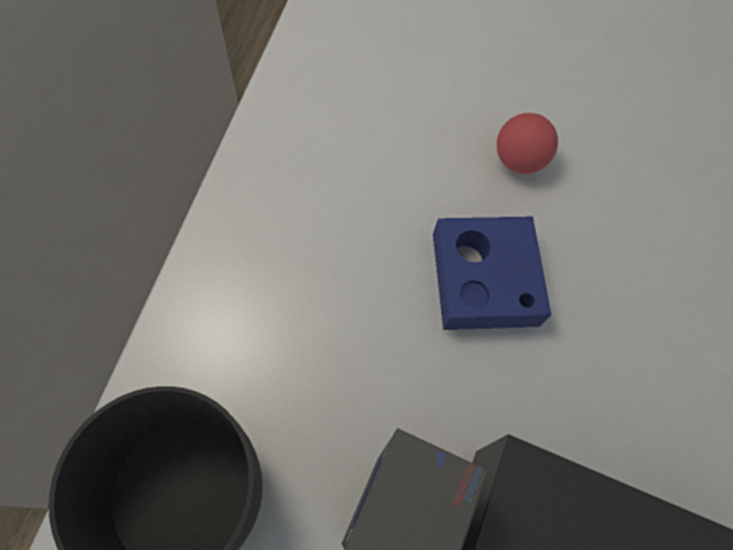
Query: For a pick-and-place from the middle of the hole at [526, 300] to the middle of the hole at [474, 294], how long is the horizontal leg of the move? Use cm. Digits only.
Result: 3.3
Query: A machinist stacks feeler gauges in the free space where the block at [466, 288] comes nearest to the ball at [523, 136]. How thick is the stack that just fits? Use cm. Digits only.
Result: 3.9
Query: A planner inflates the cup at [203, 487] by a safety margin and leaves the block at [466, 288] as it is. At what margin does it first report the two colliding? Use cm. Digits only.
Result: 13.7
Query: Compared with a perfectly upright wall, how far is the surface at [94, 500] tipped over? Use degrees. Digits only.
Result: 4
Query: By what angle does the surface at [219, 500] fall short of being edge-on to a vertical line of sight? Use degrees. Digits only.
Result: 90
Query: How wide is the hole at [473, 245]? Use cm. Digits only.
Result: 2.3
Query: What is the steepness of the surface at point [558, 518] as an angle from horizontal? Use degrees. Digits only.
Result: 0
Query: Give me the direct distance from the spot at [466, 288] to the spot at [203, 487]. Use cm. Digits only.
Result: 19.6
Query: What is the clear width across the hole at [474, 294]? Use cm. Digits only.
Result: 1.9
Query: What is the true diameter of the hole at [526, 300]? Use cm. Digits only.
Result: 1.0
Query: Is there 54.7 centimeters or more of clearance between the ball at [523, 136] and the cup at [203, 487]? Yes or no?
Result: No
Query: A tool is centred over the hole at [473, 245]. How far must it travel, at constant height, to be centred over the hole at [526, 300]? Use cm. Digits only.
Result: 4.9
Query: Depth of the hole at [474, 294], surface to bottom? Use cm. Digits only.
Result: 0.4
